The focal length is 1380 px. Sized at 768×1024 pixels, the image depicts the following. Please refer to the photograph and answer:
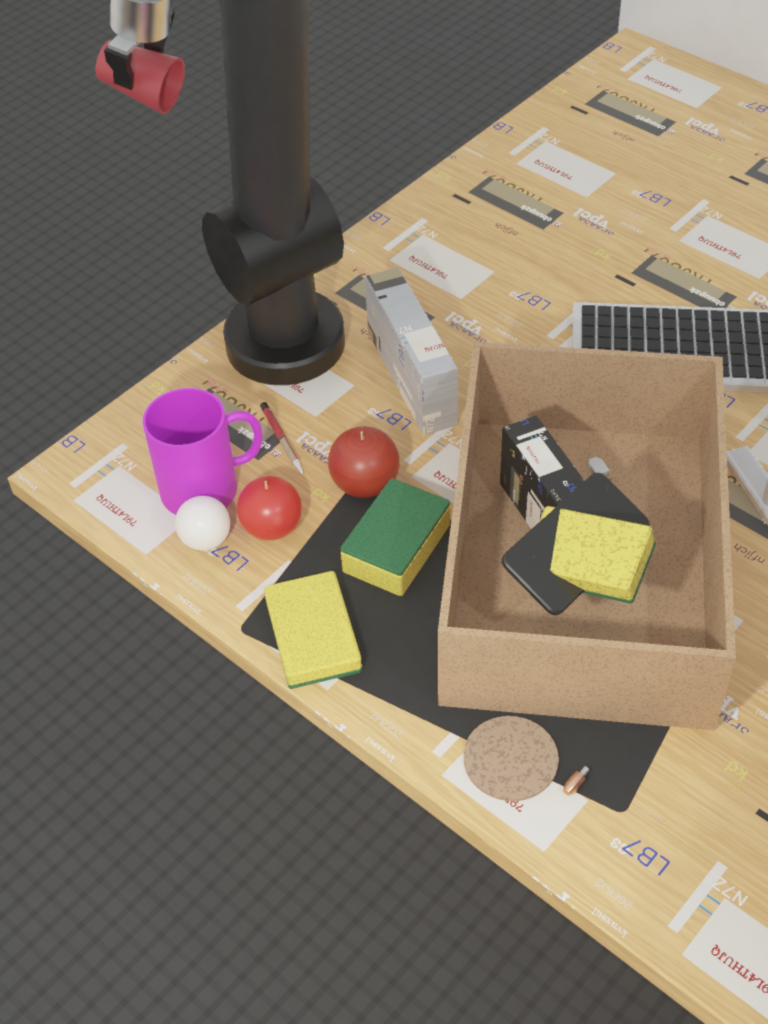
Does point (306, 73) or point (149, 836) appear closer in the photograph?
point (306, 73)

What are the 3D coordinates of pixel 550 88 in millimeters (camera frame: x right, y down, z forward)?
(239, -609, 1979)

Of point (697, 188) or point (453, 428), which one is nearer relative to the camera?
point (453, 428)

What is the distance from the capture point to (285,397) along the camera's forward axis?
159.1cm

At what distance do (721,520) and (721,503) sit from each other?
20 millimetres

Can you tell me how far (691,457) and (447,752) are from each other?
17.92 inches

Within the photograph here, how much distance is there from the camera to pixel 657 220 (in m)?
1.776

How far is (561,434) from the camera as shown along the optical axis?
60.38 inches

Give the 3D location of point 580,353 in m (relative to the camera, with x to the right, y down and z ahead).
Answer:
(0.207, -0.167, 1.449)

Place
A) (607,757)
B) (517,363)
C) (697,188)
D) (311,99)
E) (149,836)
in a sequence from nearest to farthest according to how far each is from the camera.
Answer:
(607,757), (517,363), (697,188), (149,836), (311,99)

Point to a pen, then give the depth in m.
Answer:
(281, 435), 1.539 m

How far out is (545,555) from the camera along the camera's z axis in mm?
1284

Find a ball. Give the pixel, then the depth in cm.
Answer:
(202, 523), 140.7 cm

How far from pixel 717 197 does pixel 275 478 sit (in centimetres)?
76.3

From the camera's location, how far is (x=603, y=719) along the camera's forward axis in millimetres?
1296

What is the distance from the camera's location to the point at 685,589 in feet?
4.559

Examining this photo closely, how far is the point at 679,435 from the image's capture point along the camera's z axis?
1.523 meters

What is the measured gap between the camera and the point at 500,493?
1.481 meters

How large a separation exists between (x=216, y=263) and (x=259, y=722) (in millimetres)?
1067
